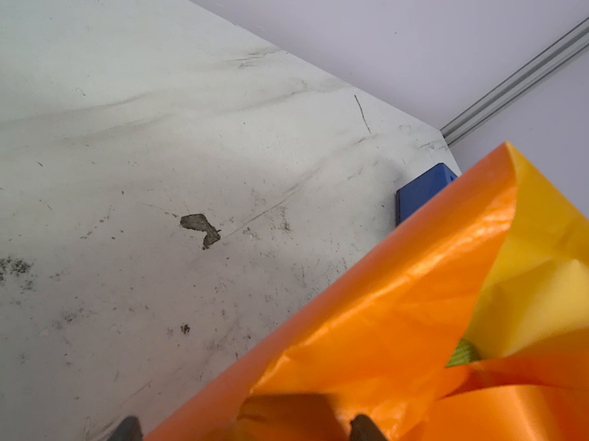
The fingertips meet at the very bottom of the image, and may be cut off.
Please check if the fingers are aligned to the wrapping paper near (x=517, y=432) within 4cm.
nope
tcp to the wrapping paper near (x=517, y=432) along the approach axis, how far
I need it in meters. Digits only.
0.011
